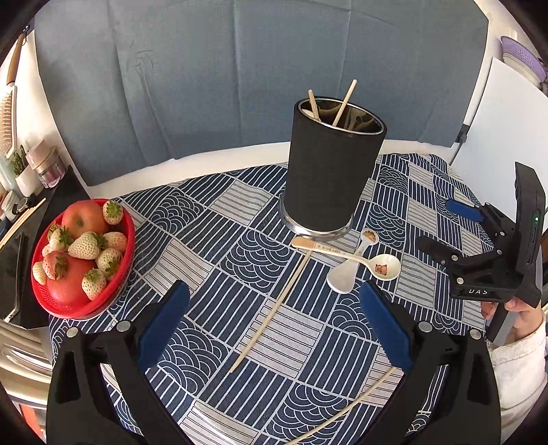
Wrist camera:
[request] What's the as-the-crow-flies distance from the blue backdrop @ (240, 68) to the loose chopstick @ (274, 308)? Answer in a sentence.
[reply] Between the blue backdrop @ (240, 68) and the loose chopstick @ (274, 308), the distance is 35.8 centimetres.
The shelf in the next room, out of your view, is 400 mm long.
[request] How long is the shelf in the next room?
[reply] 400 mm
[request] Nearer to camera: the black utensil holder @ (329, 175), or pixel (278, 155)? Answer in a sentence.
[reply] Of the black utensil holder @ (329, 175) and pixel (278, 155), the one in front from the camera's view is the black utensil holder @ (329, 175).
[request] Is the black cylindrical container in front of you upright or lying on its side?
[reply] Upright
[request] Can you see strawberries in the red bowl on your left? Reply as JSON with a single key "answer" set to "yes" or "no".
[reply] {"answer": "yes"}
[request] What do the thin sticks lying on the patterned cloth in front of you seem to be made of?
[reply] Wood or bamboo
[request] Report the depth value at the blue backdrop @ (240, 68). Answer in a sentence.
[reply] From where the picture was taken, the blue backdrop @ (240, 68) is about 27.7 centimetres away.
